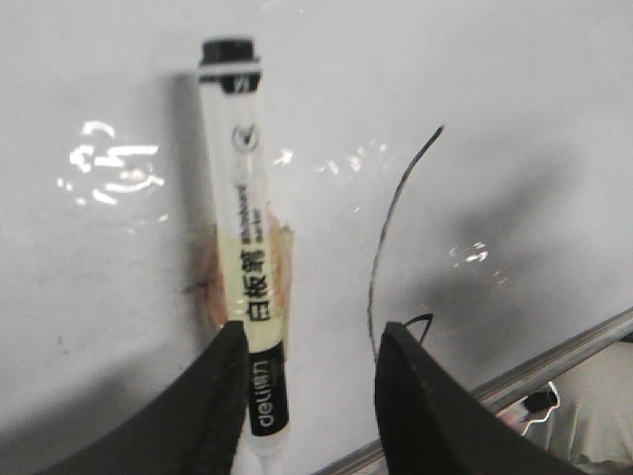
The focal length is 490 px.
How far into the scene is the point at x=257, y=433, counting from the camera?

14.1 centimeters

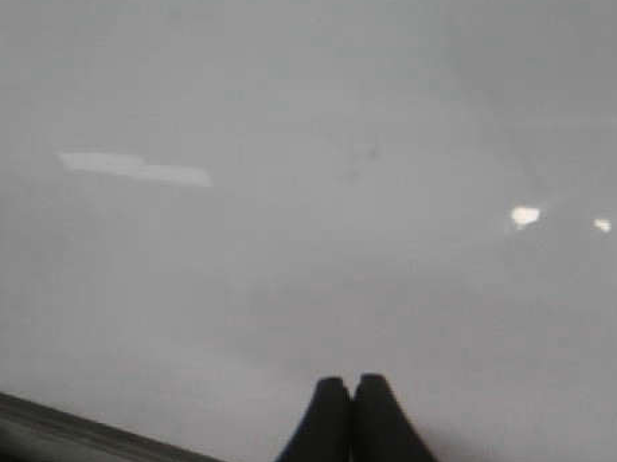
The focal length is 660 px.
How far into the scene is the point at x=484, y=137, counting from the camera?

17.3 centimeters

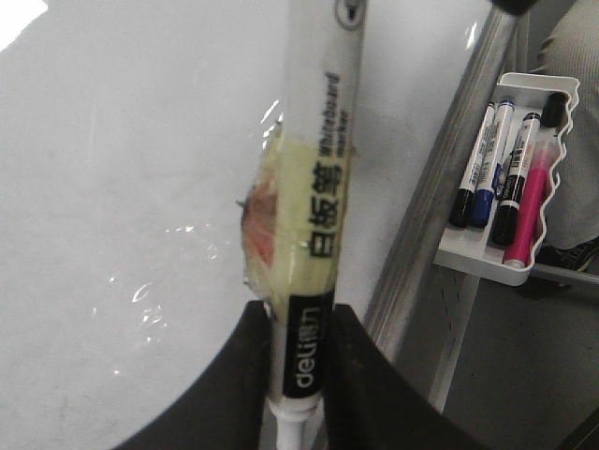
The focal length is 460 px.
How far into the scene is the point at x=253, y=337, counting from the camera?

9.3 centimeters

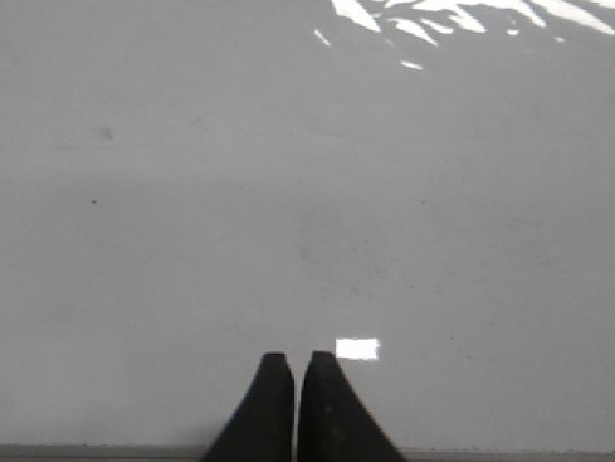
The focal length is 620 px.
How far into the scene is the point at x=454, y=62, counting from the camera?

16.7 centimeters

